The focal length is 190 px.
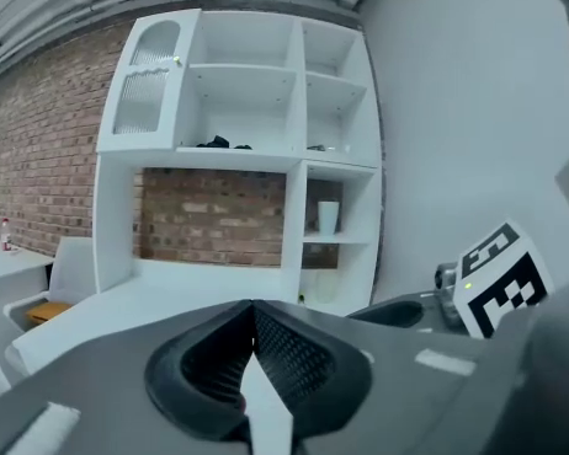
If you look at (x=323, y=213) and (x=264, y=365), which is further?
(x=323, y=213)

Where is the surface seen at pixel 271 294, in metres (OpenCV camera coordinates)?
(-0.048, 0.271, 0.734)

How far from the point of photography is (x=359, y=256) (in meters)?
0.73

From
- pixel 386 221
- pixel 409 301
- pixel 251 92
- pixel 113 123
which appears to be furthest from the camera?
pixel 386 221

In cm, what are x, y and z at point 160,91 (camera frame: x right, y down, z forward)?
(-40.5, -46.1, 44.5)

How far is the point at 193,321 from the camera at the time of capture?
0.254 feet

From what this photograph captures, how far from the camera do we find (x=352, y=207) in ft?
2.57

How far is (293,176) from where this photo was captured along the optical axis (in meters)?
0.67

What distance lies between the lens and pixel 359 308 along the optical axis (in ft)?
2.16

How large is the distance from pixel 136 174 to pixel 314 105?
0.93m

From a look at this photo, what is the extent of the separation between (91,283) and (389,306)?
1.23m

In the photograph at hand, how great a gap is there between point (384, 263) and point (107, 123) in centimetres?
144.4

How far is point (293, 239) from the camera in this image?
64.5 cm

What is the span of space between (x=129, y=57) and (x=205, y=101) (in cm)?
37.7

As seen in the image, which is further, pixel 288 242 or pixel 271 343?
pixel 288 242

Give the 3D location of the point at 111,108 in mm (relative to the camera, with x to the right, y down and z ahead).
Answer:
(-590, -412, 401)

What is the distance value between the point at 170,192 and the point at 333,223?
2.443 feet

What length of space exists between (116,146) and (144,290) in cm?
54.6

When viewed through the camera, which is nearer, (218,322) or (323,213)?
(218,322)

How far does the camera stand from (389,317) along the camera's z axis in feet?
0.64

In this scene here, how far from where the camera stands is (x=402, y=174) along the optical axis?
897 millimetres

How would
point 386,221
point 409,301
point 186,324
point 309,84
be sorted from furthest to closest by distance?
point 386,221
point 309,84
point 409,301
point 186,324

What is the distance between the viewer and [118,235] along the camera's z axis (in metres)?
0.58
